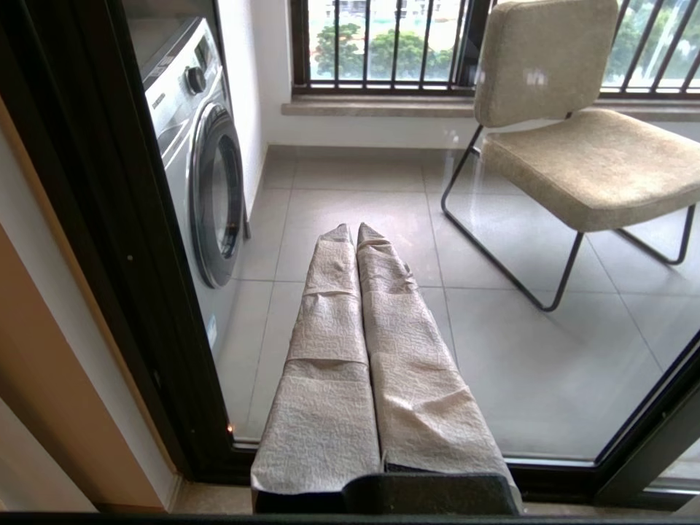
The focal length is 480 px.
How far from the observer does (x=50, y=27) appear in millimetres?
480

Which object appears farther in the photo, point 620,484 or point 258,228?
point 258,228

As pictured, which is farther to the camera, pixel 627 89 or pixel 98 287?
pixel 627 89

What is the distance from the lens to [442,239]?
70.34 inches

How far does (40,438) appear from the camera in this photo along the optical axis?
77.1 cm

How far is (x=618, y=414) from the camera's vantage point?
1.288 meters

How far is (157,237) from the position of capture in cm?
65.7

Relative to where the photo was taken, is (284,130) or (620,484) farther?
(284,130)

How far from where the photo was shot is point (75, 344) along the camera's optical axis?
621 millimetres

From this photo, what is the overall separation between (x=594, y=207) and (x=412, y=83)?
1070 mm

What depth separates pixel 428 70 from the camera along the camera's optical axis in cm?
206.0

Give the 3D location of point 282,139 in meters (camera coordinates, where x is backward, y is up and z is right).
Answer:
(-2.114, 0.545, -0.304)

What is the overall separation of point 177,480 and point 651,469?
978 mm

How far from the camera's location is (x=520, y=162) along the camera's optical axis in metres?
1.489

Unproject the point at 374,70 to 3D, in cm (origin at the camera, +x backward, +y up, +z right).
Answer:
(-205.7, 81.8, 10.0)

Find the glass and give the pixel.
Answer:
[538,378]

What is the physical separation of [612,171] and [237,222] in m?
1.112

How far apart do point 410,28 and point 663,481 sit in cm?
171.7
